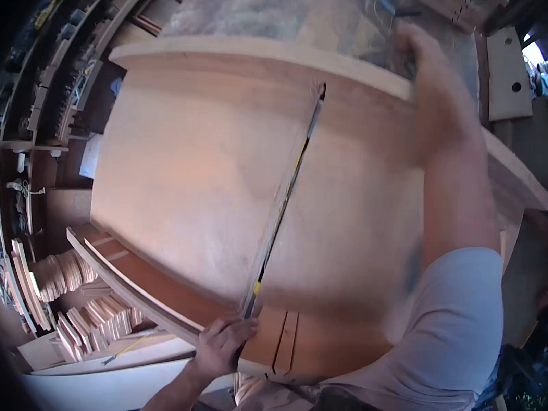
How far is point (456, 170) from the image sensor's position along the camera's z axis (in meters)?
0.143

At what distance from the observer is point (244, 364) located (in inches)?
9.20

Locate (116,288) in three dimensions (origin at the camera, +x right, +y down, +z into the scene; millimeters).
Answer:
(-355, 183, 343)

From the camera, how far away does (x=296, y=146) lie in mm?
370

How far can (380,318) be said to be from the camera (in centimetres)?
35.6

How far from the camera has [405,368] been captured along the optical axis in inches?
4.04

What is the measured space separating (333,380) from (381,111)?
15.65 inches

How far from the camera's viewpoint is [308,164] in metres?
0.363

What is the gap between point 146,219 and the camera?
43.2 centimetres

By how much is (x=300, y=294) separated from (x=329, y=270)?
0.246ft

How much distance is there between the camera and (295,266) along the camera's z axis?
1.261 feet

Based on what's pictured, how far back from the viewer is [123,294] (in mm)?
343

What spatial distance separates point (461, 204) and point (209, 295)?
469mm

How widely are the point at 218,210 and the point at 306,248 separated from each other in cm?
18.3

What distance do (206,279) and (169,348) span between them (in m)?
1.699

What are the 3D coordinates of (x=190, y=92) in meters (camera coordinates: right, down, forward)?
(-0.184, -0.238, 0.380)

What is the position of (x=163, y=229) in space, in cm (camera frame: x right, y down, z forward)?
(-24.9, 5.3, 42.5)
